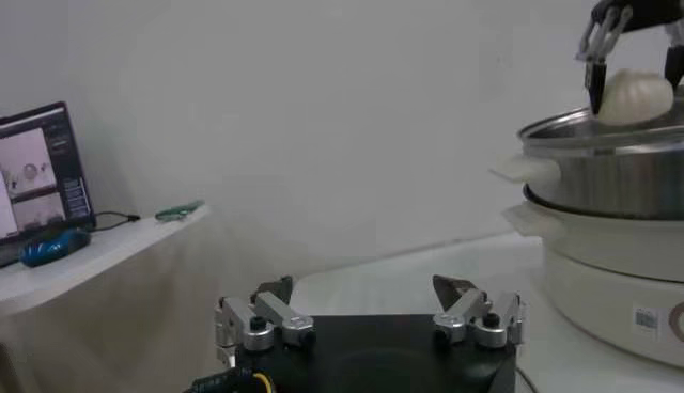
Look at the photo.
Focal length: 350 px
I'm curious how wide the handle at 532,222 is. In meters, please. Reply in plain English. The width across the handle at 532,222 works out to 0.030 meters.
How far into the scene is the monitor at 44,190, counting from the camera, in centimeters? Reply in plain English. The monitor at 44,190 sits 69.0 centimeters from the camera.
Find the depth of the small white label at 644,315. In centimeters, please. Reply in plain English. Measured from the camera, the small white label at 644,315 is 30.6 centimeters away.
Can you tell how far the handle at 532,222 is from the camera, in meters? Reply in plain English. From the viewpoint of this photo, the handle at 532,222 is 0.374 meters away.
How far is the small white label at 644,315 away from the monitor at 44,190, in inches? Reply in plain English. The straight-line distance between the small white label at 644,315 and the monitor at 44,190 is 37.2 inches.
